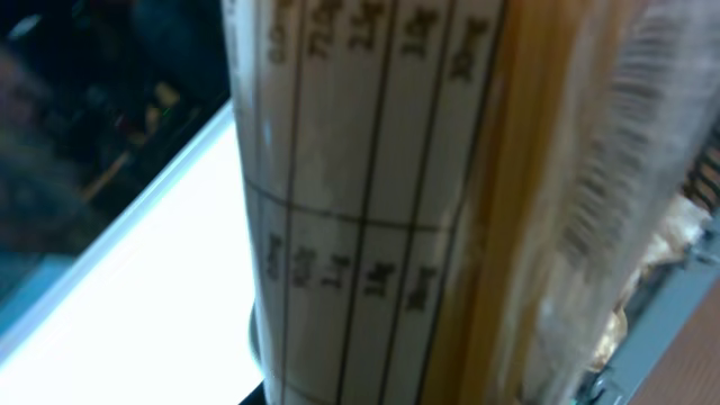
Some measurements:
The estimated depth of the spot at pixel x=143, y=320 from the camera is 49.6 centimetres.
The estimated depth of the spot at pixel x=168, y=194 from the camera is 46.7 centimetres.
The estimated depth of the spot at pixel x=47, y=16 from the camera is 170.1 centimetres.
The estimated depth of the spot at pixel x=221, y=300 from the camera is 54.5 centimetres.
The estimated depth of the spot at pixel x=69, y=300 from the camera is 44.8 centimetres.
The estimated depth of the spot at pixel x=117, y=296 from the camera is 46.7 centimetres.
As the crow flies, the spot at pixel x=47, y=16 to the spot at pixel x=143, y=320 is 198.1 centimetres.
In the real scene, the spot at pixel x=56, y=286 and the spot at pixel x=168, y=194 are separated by 17.1 centimetres, point to point.
